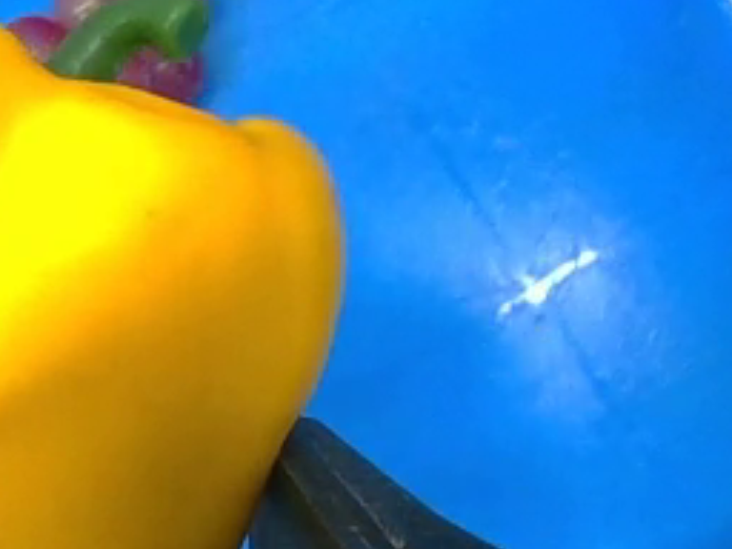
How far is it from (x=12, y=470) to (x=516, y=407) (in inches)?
6.96

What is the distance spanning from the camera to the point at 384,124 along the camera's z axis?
0.280 m

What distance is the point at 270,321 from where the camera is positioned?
0.397 ft

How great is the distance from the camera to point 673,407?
0.902 ft

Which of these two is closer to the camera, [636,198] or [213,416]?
[213,416]

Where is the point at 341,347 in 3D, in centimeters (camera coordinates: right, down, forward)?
(-0.6, 1.6, 27.8)

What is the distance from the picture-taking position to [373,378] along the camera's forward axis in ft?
0.909

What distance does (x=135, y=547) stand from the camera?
0.119 meters

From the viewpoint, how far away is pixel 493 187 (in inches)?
10.96

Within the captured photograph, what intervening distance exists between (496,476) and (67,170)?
0.181 m

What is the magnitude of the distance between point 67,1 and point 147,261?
0.577ft

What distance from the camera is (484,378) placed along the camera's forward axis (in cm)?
27.6

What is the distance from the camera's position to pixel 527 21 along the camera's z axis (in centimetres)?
28.0

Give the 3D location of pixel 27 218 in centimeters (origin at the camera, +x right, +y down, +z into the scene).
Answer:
(-3.0, -0.5, 10.8)

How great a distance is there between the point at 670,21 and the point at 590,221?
1.73 inches

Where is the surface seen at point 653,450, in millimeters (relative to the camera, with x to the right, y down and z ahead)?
(56, 36, 275)

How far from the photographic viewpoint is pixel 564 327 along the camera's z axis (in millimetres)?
276

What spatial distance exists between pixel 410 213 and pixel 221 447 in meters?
0.162

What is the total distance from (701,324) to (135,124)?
18.4 cm
